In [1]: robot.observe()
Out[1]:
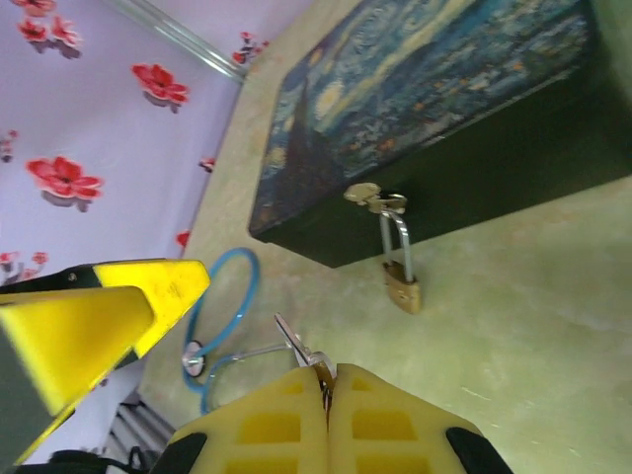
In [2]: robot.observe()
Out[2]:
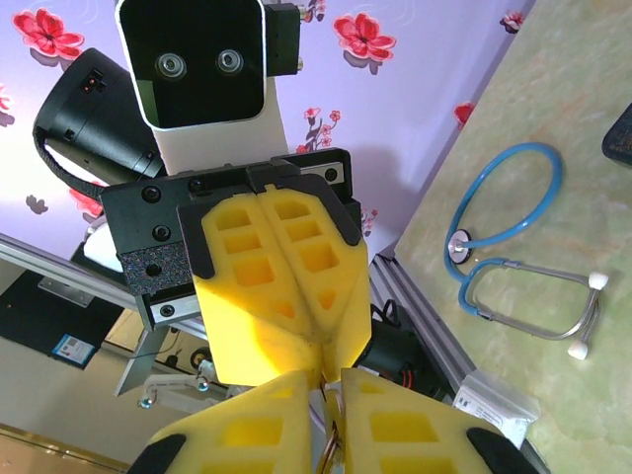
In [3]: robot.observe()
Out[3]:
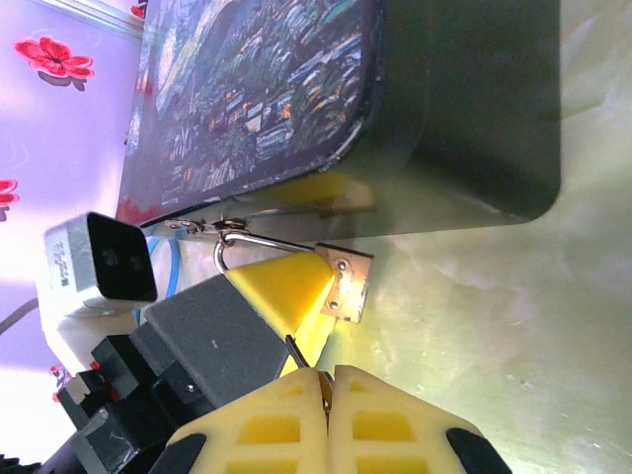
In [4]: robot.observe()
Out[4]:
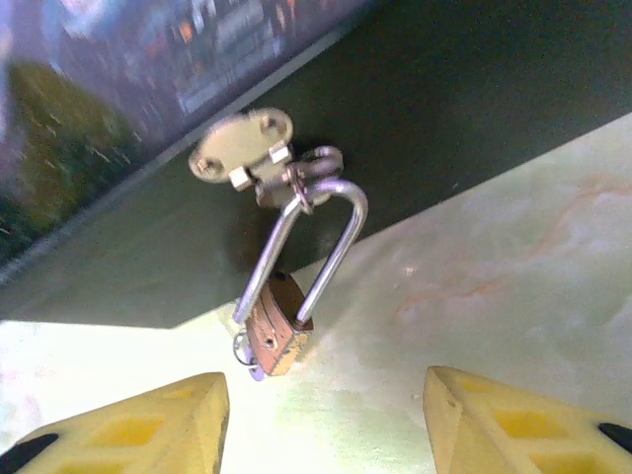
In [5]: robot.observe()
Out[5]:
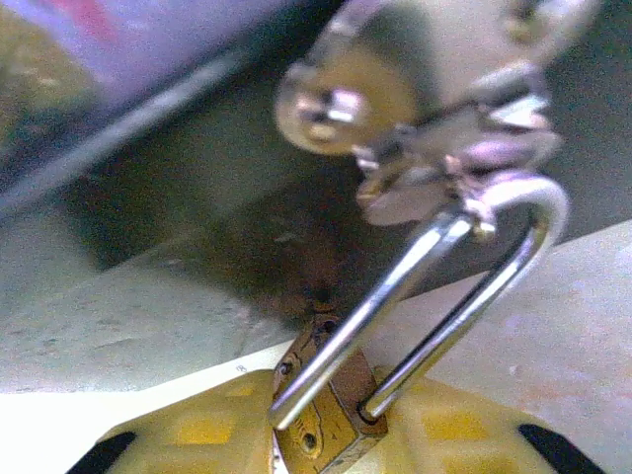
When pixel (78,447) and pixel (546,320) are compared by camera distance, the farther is pixel (78,447).
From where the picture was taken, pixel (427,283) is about 95 millimetres away.
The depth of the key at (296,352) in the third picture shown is 132 millimetres.
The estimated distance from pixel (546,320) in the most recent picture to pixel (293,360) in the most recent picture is 59 millimetres.
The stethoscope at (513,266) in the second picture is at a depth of 393 millimetres.
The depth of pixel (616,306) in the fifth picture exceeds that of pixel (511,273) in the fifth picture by 22 millimetres.
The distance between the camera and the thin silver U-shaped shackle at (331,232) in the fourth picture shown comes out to 130 millimetres.
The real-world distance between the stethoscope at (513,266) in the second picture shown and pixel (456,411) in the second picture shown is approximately 368 millimetres.
